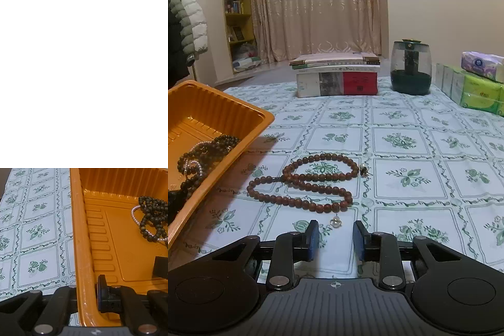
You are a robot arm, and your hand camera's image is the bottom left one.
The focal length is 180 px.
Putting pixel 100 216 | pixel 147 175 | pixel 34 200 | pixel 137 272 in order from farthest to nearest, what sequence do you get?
pixel 34 200 > pixel 147 175 > pixel 100 216 > pixel 137 272

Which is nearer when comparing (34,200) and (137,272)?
(137,272)

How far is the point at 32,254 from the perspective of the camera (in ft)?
1.105

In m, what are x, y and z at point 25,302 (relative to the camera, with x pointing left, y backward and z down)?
(0.029, -0.081, 0.025)

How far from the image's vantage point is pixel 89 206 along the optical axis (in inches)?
10.42

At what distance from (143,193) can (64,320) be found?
297 mm

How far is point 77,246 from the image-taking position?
5.32 inches

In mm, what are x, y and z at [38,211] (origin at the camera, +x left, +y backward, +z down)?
(110, -410, -96)

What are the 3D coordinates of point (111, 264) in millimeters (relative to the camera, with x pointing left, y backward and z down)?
(-32, -208, 15)

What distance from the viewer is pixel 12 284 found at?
0.309m

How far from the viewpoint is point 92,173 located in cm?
27.2

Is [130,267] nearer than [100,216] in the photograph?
Yes

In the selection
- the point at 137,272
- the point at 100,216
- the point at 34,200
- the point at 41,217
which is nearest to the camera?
the point at 137,272

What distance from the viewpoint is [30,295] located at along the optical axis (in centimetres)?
8.8

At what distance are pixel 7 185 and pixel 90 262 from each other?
55.3cm

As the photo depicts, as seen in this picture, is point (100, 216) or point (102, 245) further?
point (100, 216)

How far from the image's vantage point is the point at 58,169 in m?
0.515

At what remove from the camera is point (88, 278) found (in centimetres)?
12.1

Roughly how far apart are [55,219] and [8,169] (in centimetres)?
126.1

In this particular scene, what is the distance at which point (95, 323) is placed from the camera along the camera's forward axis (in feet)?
0.334

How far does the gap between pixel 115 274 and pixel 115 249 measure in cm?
3.6

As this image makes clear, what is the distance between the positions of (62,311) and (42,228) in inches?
12.31
